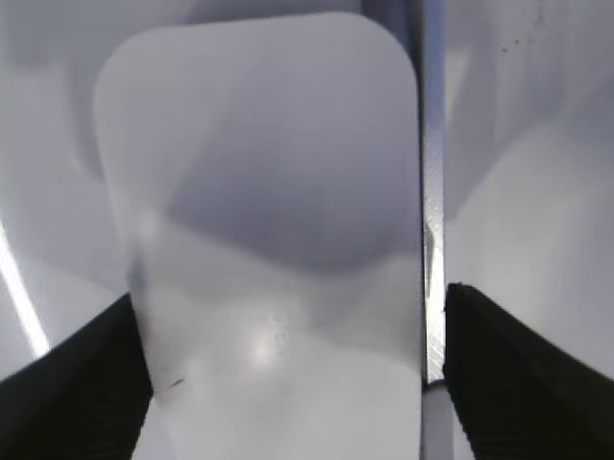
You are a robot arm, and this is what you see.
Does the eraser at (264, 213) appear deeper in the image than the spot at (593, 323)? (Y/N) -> N
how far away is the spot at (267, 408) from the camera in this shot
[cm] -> 11.4 cm
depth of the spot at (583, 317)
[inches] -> 6.2 in
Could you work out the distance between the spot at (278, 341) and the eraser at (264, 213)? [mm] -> 29 mm
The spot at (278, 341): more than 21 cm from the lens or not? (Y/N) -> N
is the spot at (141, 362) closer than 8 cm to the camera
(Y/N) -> N
